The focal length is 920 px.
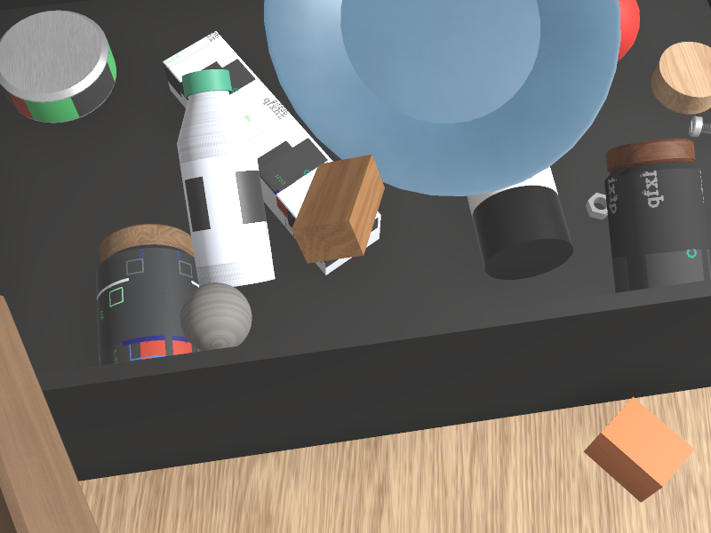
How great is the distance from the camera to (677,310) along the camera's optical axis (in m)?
0.468

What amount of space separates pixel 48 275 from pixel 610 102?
43.6 centimetres

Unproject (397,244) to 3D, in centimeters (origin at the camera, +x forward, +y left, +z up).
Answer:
(65.5, -3.0, 1.5)

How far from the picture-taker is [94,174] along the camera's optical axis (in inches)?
26.69

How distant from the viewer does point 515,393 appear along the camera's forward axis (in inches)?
21.97

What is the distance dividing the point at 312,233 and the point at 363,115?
0.098m

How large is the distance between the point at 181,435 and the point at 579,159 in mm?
357

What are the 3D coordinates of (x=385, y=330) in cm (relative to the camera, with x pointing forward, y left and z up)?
(44.7, -1.4, -3.1)

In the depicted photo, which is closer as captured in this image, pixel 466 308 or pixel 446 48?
pixel 446 48

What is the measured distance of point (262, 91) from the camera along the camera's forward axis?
668 mm

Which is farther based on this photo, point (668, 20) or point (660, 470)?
point (668, 20)

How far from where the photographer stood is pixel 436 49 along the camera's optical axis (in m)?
0.582

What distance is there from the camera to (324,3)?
1.870ft

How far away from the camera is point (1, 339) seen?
27.9 centimetres

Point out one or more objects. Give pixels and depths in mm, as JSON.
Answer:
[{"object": "ball", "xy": [215, 317], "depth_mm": 535}, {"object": "jar", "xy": [656, 215], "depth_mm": 584}]

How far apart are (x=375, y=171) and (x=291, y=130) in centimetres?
12.8

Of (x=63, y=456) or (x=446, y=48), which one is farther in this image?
(x=446, y=48)

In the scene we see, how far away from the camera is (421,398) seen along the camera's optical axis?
536mm
